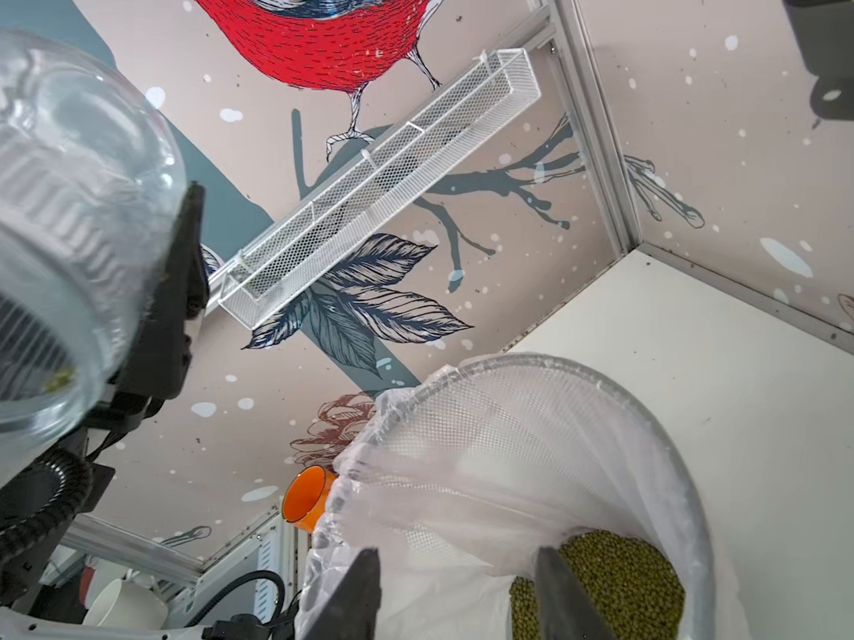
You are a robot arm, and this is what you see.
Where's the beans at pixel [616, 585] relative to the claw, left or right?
Right

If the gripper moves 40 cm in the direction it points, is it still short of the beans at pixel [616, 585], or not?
No

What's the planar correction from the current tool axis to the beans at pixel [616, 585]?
15.4 cm to the right, then 27.0 cm down

